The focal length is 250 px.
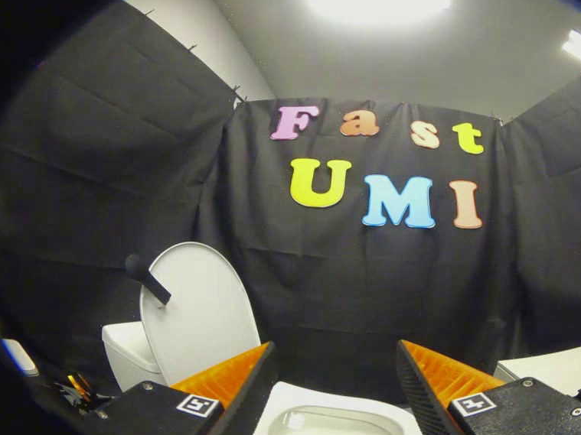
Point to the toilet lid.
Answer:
[199, 314]

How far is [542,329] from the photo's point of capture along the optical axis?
21.30 inches

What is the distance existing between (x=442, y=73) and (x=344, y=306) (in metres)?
2.295

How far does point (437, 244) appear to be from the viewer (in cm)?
103.1

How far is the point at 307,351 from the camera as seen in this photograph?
1.040 m

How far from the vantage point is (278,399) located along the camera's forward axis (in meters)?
0.472

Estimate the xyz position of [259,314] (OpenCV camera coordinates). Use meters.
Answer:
(-0.165, 0.529, 1.125)

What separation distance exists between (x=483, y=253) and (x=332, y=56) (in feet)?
7.019

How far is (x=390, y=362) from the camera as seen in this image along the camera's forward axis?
0.940 m

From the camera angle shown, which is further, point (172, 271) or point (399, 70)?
point (399, 70)

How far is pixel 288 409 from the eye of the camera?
425 millimetres

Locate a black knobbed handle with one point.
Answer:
(147,277)

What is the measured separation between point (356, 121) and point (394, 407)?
57.62 inches

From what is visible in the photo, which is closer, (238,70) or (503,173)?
(503,173)

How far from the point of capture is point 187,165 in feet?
3.972

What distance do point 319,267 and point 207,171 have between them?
840 millimetres

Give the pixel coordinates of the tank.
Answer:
(126,352)

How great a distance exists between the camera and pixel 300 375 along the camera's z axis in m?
1.016

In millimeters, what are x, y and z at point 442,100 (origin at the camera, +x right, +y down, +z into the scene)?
(1380, -1371, 1862)

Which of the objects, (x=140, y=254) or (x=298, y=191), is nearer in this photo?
(x=140, y=254)
